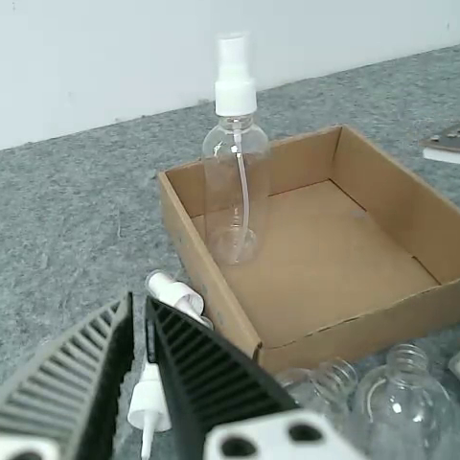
State whether the bottle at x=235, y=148 lies to the right or left of the cardboard box at x=369, y=264 as seen in the image.
Answer: left
Is the bottle more than 10 centimetres wide from edge to edge?
Answer: no
Which vertical direction in the frame gets the cardboard box at x=369, y=264 over to the bottle?
Answer: up
